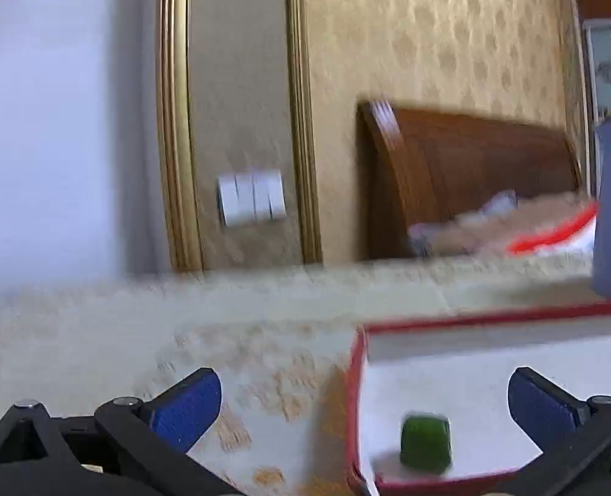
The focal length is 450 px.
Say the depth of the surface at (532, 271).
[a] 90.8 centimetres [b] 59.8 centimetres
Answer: [b] 59.8 centimetres
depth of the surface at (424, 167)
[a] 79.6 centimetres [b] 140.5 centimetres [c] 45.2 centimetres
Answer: [b] 140.5 centimetres
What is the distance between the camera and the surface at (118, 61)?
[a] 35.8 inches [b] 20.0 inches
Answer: [a] 35.8 inches
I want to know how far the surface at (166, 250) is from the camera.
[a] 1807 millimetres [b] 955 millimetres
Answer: [b] 955 millimetres
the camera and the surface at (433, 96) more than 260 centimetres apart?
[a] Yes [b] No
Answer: [b] No
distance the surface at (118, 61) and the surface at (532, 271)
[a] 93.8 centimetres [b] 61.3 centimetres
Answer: [a] 93.8 centimetres
